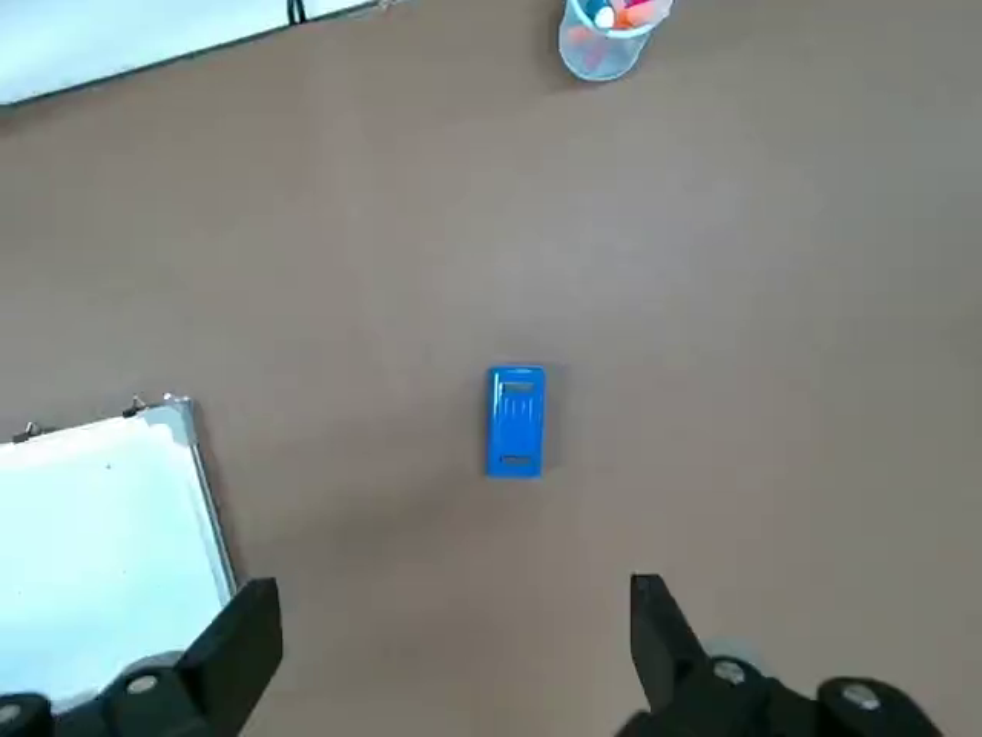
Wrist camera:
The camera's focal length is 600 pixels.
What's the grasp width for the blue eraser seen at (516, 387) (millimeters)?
The blue eraser seen at (516, 387): about 54 millimeters.

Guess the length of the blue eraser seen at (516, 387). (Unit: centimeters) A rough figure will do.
It's 11 centimeters long.

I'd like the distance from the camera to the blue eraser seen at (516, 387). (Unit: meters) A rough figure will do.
About 0.58 meters.

